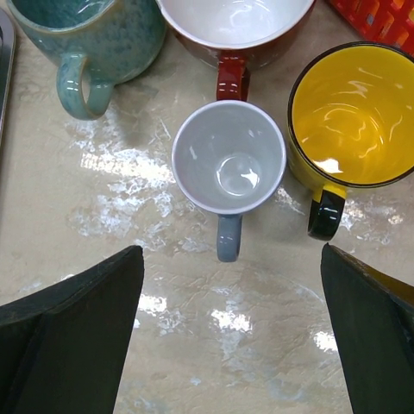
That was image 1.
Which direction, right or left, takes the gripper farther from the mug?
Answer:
Left.
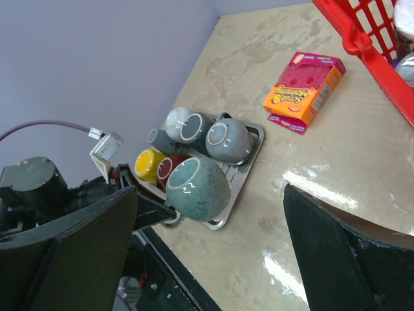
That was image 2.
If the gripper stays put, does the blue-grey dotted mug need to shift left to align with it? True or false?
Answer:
False.
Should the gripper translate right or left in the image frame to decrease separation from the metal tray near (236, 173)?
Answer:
Right.
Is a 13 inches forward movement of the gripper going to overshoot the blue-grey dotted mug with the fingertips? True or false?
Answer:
True.
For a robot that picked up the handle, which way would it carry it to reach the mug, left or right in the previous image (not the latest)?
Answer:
Right.
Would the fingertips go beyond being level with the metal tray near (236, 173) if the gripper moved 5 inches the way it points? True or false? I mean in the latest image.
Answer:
False.
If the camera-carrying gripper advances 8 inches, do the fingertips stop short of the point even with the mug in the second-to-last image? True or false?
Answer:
False.
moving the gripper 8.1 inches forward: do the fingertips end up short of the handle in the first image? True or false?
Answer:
False.
